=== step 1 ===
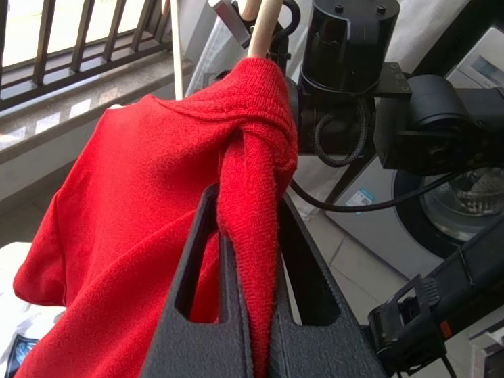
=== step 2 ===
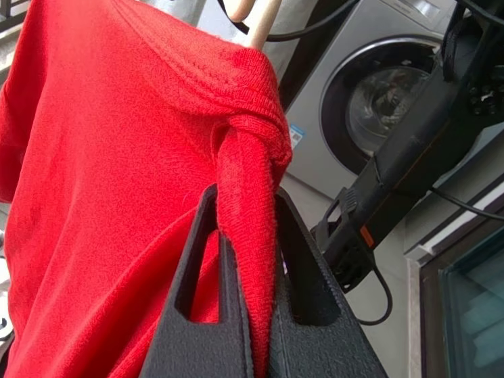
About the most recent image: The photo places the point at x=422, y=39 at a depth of 136 centimeters.
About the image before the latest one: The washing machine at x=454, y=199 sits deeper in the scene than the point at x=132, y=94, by 31 centimeters.
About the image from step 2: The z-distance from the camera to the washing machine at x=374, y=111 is 170 centimeters.
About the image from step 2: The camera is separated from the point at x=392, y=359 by 145 centimeters.
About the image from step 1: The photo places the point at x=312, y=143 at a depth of 36 centimeters.
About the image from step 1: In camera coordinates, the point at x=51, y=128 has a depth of 107 centimeters.
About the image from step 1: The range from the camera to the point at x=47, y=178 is 122 centimeters.
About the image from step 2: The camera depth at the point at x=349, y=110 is 157 centimeters.
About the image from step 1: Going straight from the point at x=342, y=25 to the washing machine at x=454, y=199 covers 151 centimeters.
